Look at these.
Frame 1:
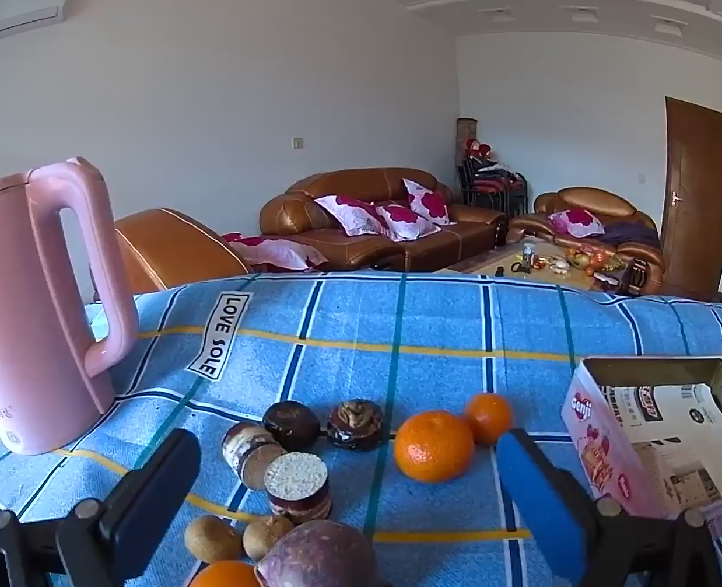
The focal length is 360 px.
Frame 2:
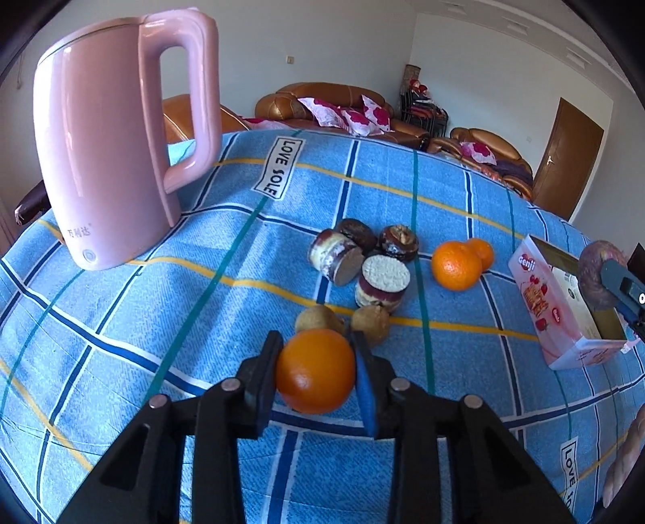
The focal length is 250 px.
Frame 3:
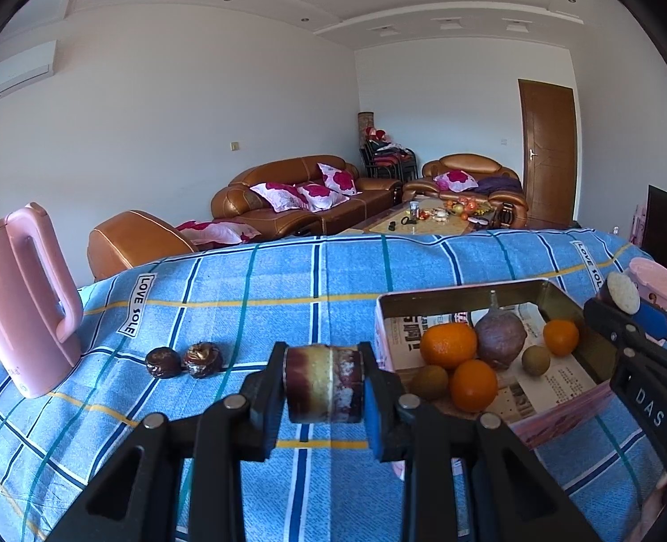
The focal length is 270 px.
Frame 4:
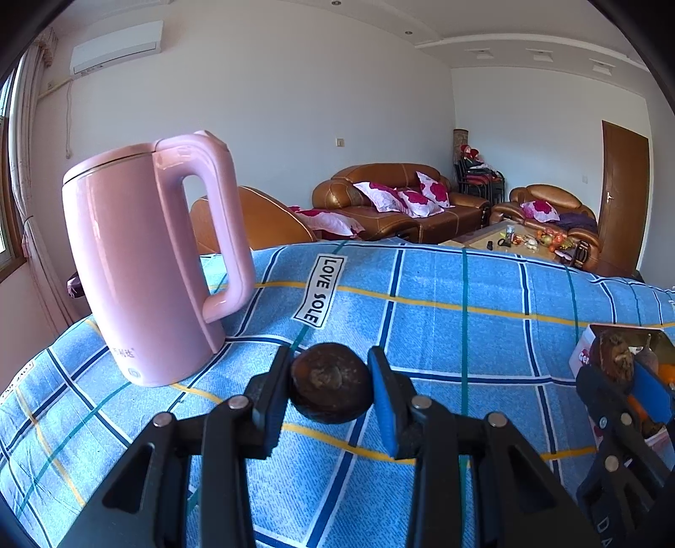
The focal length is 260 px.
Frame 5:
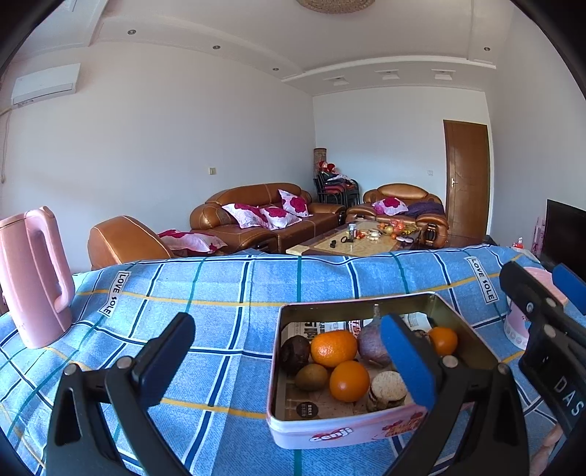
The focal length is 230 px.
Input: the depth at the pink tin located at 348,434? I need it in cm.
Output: 11.1 centimeters
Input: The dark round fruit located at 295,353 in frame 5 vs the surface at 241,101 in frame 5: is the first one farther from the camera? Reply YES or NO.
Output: NO
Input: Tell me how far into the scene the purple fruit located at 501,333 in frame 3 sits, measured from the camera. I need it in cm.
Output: 18.0 centimeters
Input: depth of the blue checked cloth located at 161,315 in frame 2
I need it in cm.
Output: 13.5 centimeters
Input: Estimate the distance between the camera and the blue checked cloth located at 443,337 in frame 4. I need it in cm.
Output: 22.8 centimeters
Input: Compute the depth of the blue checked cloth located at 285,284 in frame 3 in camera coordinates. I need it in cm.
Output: 29.6 centimeters
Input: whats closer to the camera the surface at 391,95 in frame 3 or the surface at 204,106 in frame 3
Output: the surface at 204,106 in frame 3
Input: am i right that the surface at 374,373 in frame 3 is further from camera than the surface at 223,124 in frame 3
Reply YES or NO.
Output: NO
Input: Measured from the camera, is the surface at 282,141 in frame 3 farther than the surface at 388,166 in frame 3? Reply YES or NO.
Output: NO
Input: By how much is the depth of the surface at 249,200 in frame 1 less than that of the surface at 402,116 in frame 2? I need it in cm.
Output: 79.7 centimeters
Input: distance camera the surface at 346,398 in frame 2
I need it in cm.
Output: 9.7 centimeters
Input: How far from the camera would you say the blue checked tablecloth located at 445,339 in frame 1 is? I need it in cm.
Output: 29.2 centimeters
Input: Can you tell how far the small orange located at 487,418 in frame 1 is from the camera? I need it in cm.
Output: 20.6 centimeters
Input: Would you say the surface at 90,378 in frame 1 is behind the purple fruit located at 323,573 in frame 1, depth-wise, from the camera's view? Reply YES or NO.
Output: YES
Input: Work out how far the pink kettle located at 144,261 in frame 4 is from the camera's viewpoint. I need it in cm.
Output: 16.7 centimeters
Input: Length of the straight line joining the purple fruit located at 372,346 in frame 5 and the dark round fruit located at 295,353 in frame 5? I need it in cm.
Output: 7.4 centimeters
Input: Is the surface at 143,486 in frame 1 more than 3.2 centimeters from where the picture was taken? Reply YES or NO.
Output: YES
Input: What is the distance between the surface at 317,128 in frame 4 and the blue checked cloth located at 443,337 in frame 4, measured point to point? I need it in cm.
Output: 251.0 centimeters
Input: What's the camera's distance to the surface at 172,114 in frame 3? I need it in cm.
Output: 175.9 centimeters
